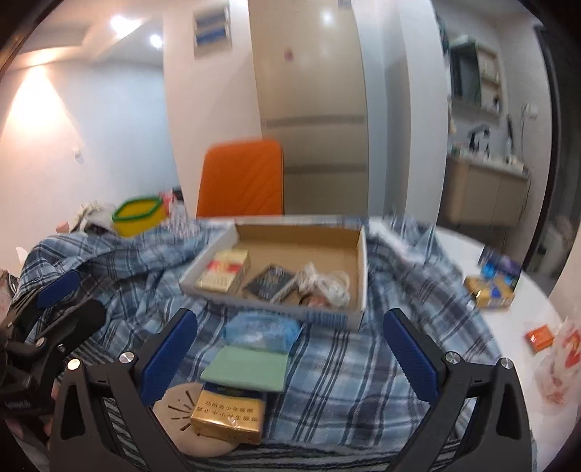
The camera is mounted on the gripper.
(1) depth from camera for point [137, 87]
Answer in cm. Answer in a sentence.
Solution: Point [137, 87] lies at roughly 200.6 cm from the camera.
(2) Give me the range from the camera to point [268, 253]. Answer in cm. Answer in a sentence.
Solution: The depth of point [268, 253] is 39.1 cm.
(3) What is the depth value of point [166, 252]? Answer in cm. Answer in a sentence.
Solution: The distance from the camera to point [166, 252] is 38.8 cm.
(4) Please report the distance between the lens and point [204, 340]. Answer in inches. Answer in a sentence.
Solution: Point [204, 340] sits 9.5 in from the camera.
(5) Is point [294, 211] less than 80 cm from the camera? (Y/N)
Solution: N
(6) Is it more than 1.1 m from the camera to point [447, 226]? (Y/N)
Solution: Y
